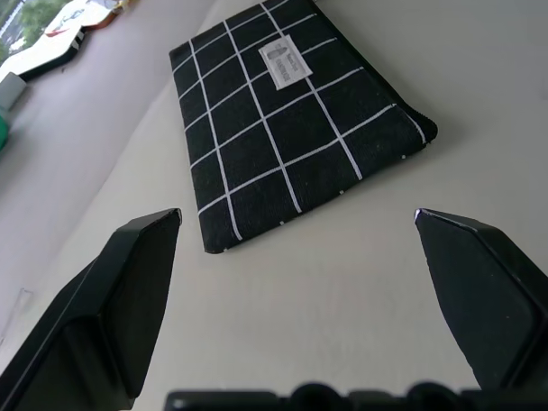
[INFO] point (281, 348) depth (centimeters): 14.8
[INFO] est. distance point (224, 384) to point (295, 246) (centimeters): 6.8
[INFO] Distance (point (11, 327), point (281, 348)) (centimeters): 18.2
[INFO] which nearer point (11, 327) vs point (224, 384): point (224, 384)
